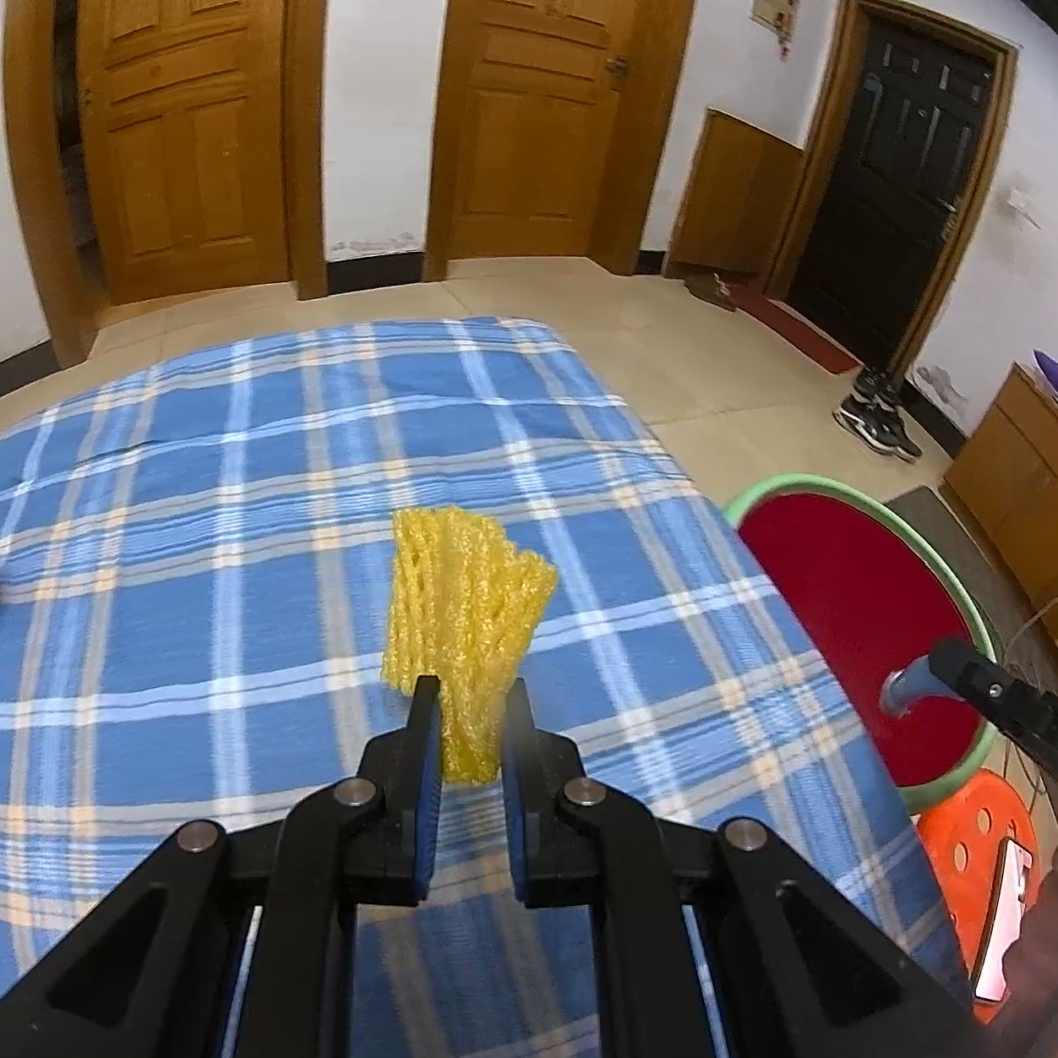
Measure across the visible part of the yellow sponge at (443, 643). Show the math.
Actual size: about 3.7 cm
Endpoints: (387, 639), (525, 649)
Apparent size = sqrt((525 - 387)^2 + (649 - 639)^2) = 138 px
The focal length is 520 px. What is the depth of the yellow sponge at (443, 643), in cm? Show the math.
Depth = focal length * actual size / apparent size = 520 * 3.7 / 138 = 13.9 cm
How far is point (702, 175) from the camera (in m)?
1.64
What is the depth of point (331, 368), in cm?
30.4
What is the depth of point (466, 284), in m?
1.70
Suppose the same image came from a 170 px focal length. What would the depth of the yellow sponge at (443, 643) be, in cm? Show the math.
Depth = focal length * actual size / apparent size = 170 * 3.7 / 138 = 4.6 cm
